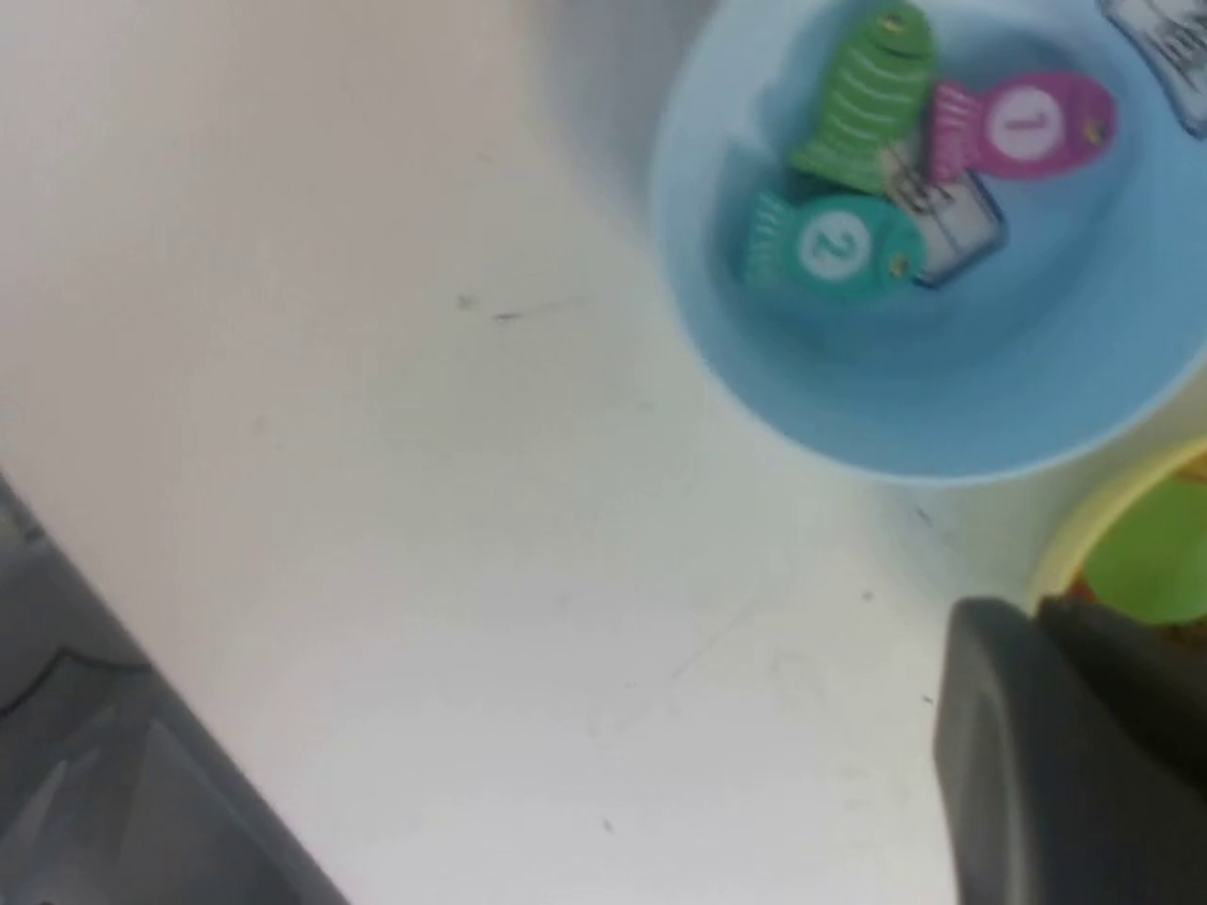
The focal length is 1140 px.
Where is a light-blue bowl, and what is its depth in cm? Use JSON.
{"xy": [1000, 372], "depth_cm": 26.5}
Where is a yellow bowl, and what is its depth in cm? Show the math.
Pixel: (1100, 510)
Endpoints: (1030, 590), (1175, 447)
Size in pixels = sqrt((1175 - 1030)^2 + (590 - 447)^2) = 204 px
Real size: about 4.9 cm
Depth = focal length * real size / size in pixels = 1140 * 4.9 / 204 = 27.4 cm
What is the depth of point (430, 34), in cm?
27.7
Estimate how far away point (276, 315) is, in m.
0.295
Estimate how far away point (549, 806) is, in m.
0.310
